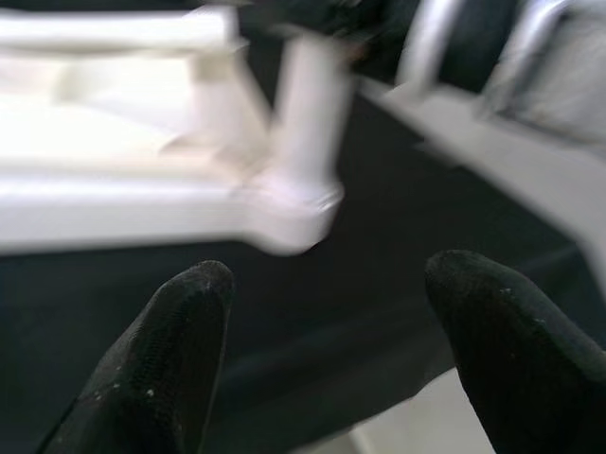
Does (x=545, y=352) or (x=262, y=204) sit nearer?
(x=545, y=352)

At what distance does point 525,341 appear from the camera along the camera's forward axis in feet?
0.214

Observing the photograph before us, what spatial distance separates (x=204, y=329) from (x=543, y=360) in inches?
2.40

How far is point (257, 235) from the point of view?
1.000 ft

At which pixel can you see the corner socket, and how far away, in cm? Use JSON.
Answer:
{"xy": [289, 202], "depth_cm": 28.4}

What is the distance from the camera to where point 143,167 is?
0.818ft

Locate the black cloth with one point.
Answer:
(312, 313)

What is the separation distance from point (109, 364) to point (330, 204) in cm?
23.8

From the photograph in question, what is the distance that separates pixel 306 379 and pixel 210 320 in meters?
0.185

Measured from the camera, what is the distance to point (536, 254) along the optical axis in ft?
1.201

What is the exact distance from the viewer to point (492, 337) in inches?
2.85

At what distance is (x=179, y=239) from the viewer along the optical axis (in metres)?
0.292

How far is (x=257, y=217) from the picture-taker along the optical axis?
29.5 cm

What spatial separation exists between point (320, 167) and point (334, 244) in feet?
0.237

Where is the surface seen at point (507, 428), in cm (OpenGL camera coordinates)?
(3.7, -3.7, -6.9)

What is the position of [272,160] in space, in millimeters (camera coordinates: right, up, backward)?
(-24, 49, -282)

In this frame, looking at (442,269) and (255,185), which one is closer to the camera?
(442,269)

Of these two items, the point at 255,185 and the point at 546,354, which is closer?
the point at 546,354

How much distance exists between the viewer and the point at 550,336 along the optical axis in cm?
6.2
